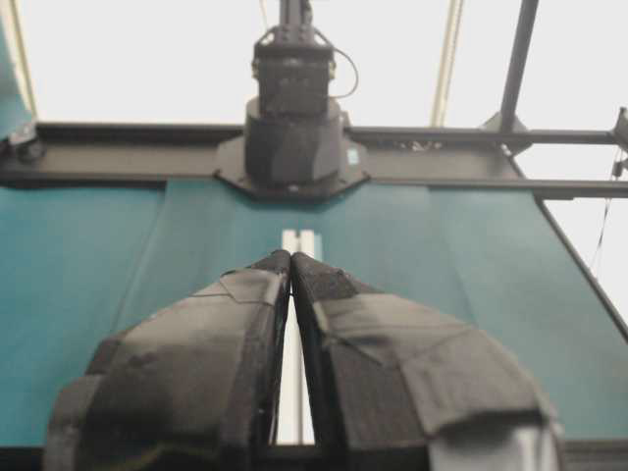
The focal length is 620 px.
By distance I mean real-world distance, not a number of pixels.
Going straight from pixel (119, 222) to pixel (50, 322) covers 154 millimeters.
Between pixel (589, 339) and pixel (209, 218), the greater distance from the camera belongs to pixel (209, 218).
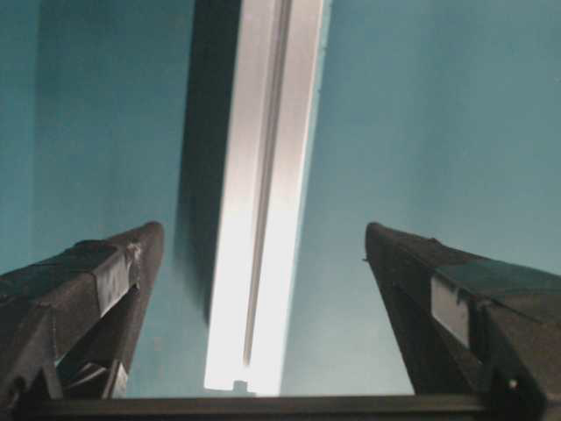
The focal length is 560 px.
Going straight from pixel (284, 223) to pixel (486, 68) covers 126 millimeters.
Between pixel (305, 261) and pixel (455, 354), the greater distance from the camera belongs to pixel (305, 261).
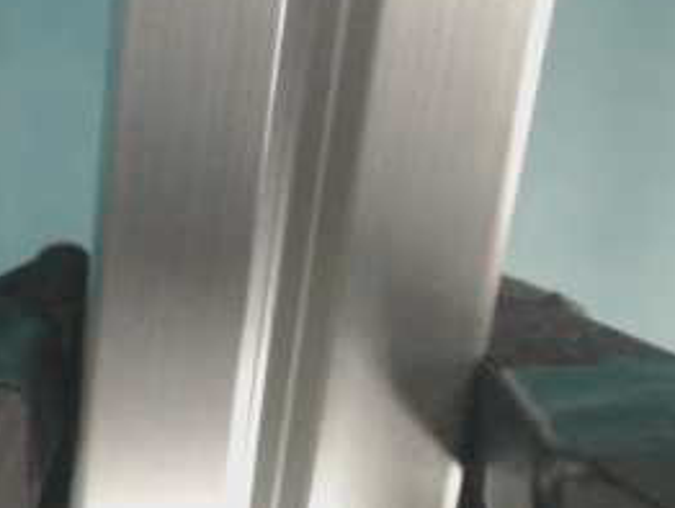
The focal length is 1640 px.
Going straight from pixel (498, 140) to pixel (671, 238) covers 269 millimeters.
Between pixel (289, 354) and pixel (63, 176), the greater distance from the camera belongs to pixel (63, 176).
